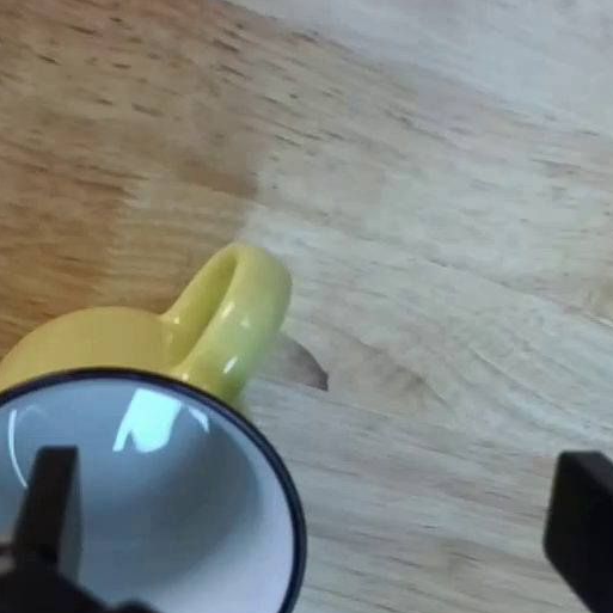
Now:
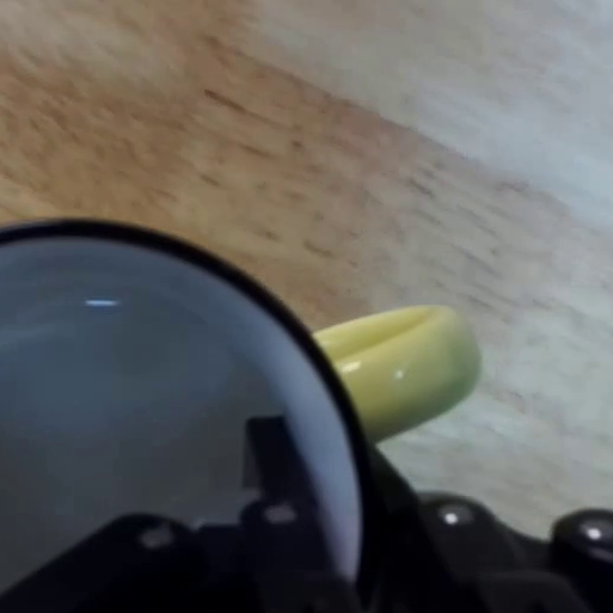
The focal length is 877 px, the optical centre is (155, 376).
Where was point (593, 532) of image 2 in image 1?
on the gripper
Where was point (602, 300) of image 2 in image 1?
[386, 127]
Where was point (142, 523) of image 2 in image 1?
on the gripper
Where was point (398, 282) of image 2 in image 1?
[215, 130]
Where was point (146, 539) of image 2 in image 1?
on the gripper
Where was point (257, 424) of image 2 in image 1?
moved
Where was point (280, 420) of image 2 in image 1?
moved
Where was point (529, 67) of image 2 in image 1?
out of view
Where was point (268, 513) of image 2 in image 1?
on the gripper
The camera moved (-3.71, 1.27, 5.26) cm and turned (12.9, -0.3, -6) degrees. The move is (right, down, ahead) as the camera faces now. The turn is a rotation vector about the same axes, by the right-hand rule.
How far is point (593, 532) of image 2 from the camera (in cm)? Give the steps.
Match in image 1: it moves with the camera, so can't triangulate
Depth by eye ≈ 11.9 cm
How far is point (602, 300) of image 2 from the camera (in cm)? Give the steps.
Match in image 1: (386, 127)
Lens distortion: small
With the camera's turn undone = (386, 127) rotated by (-12.9, 0.3, 6) degrees = (397, 355)
Parallax in x = 397 - 602 = -205 px
Pixels from centre = 397 - 155 = 242 px
Depth = (focal length · move right - pixels from centre · move ahead) / parallax = (877 · (-3.71) - 242 · 5.26) / (-205) = (-3253.67 - 1272.92) / (-205) = -4526.59 / (-205) = 22.1 cm
